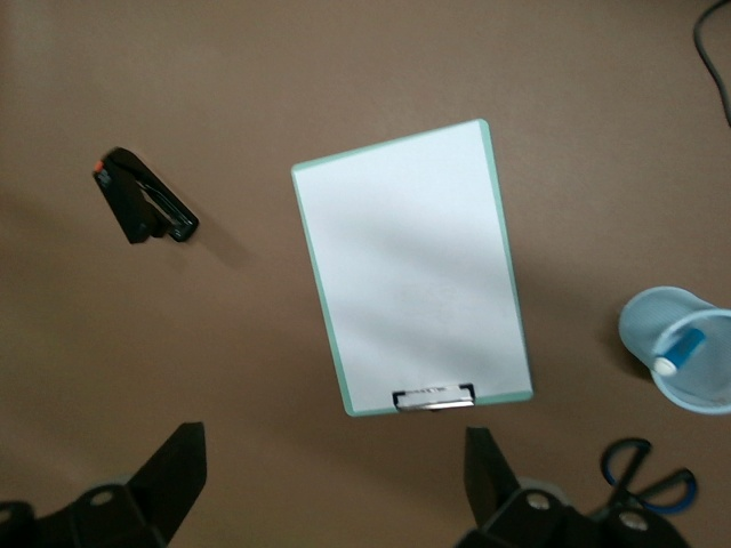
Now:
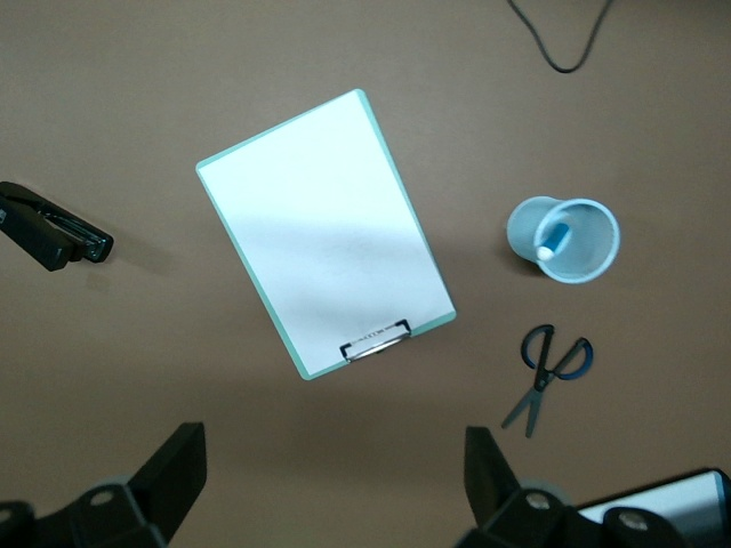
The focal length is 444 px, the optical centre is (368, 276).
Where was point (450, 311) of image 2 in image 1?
[526, 390]
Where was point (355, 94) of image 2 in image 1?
[477, 124]
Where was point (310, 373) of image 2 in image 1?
[355, 410]
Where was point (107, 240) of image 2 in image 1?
[193, 223]
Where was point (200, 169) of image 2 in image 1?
[295, 172]
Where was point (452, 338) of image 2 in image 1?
[521, 420]
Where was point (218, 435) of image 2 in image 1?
[250, 442]
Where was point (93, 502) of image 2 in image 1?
on the gripper
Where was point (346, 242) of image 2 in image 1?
[428, 283]
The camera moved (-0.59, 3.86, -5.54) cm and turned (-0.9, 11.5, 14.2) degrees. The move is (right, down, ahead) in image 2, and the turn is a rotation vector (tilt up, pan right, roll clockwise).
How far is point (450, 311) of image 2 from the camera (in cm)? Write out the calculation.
Match in image 1: (526, 390)
Lens distortion: small
With the camera's turn undone = (526, 390) rotated by (0.9, -11.5, -14.2) degrees = (452, 348)
Disparity in y = 348 - 311 = 37 px
Pixels from centre = 348 - 276 = 72 px
Depth = (focal length * move down - pixels from centre * move ahead) / disparity = (444 * 3.86 - 72 * (-5.54)) / 37 = (1713.84 - (-398.88)) / 37 = 2112.72 / 37 = 57.1 cm
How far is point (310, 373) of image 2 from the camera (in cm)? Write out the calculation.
Match in image 1: (355, 410)
Lens distortion: small
With the camera's turn undone = (355, 410) rotated by (0.9, -11.5, -14.2) degrees = (299, 415)
Disparity in y = 415 - 373 = 42 px
Pixels from centre = 415 - 276 = 139 px
Depth = (focal length * move down - pixels from centre * move ahead) / disparity = (444 * 3.86 - 139 * (-5.54)) / 42 = (1713.84 - (-770.06)) / 42 = 2483.9 / 42 = 59.1 cm
